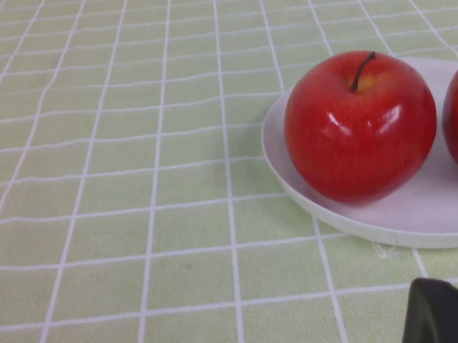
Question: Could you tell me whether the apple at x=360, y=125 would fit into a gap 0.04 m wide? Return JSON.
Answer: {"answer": false}

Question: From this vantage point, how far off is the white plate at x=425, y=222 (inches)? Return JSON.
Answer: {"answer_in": 11.7}

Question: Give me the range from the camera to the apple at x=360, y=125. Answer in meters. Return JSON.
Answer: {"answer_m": 0.262}

